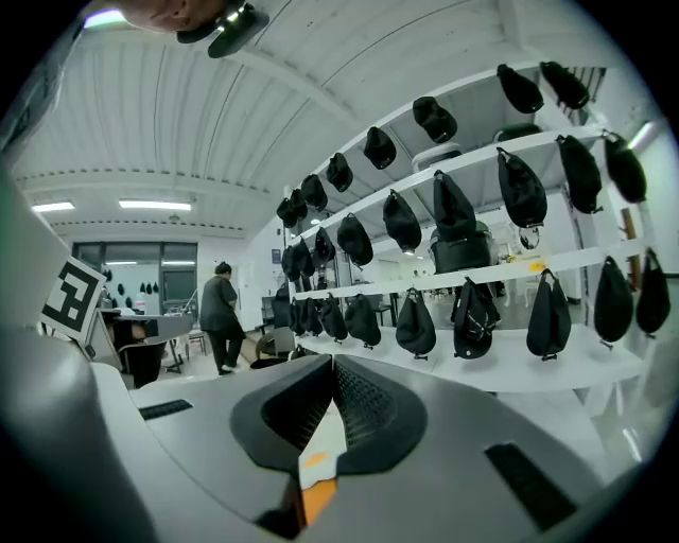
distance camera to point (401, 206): 55.5 centimeters
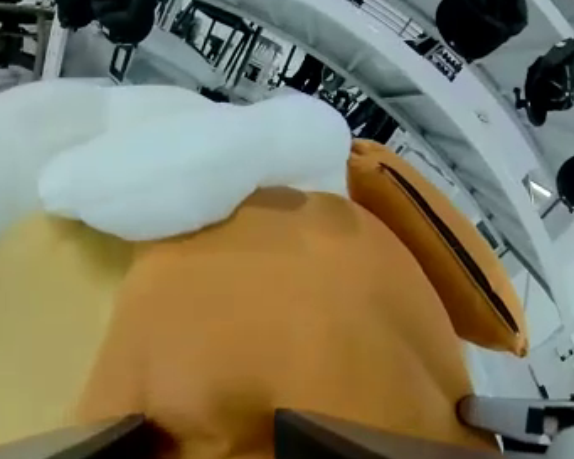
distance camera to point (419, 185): 28.6 centimeters
